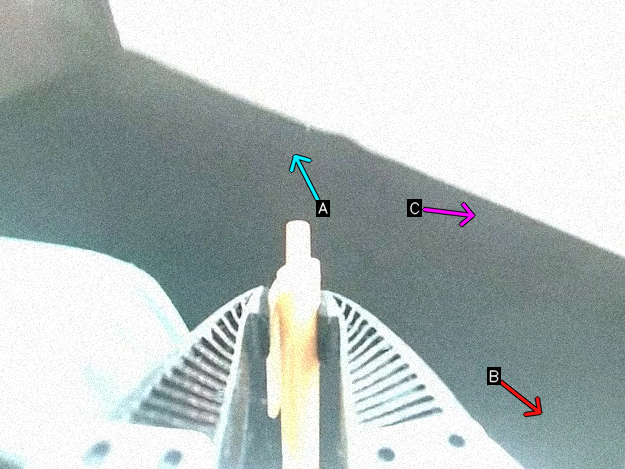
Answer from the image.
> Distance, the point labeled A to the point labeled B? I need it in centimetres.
About 36.1cm
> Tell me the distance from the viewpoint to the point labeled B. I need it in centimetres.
About 34.1cm
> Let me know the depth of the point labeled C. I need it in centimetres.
About 47.8cm
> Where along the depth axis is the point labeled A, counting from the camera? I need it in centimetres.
About 54.2cm
